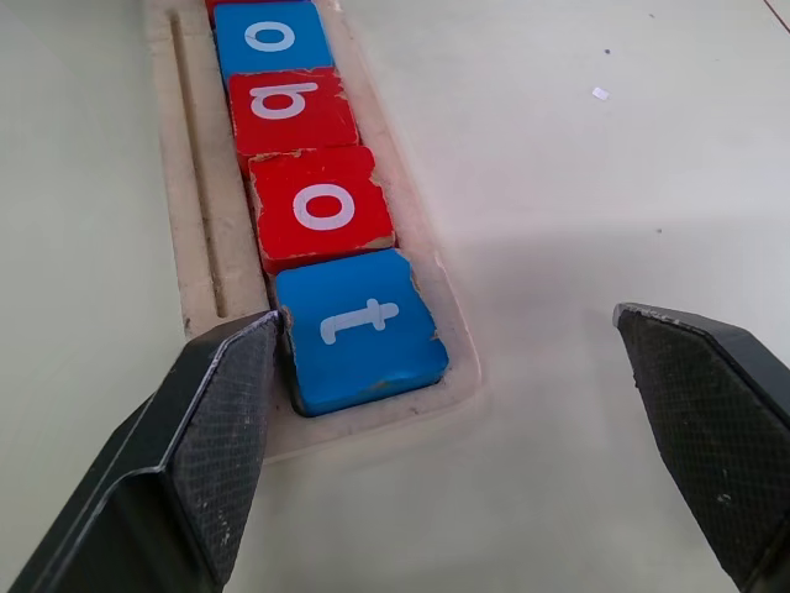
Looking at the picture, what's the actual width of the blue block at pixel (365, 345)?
3.0 centimeters
